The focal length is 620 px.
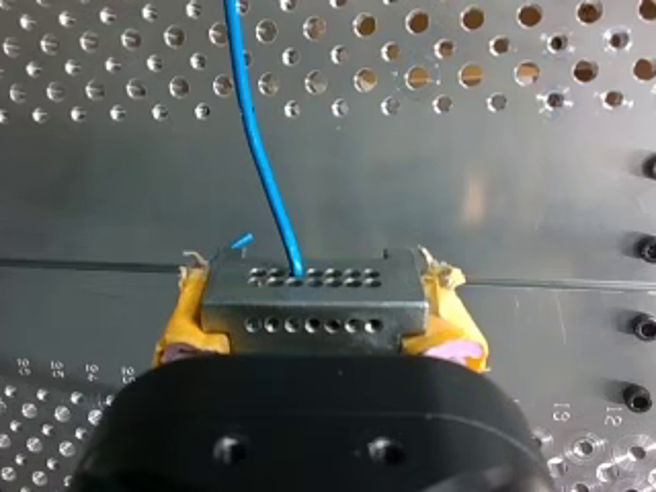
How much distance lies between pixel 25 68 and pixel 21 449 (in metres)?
0.205

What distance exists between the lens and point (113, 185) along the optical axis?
0.292 meters

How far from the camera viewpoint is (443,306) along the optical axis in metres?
0.129

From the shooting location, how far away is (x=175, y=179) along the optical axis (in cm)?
28.5

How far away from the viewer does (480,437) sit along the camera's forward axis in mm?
78

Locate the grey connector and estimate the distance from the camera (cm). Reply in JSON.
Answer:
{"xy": [304, 298], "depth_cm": 12.1}

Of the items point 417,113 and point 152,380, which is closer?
point 152,380

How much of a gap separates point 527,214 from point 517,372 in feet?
0.225

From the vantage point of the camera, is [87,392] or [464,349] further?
[87,392]

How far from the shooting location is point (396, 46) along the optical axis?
249mm

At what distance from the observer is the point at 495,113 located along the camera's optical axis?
246 mm

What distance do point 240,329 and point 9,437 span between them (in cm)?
28.5

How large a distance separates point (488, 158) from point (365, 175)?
0.166 feet

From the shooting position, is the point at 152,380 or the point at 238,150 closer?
the point at 152,380

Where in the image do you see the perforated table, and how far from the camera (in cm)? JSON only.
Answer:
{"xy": [33, 185], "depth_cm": 30.1}

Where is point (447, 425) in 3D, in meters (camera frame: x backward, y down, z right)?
(-0.079, 0.023, 0.015)

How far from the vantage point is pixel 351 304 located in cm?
11.9

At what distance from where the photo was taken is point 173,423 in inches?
3.12

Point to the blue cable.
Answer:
(263, 154)

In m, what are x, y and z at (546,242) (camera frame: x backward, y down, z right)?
(-0.253, -0.001, 0.089)
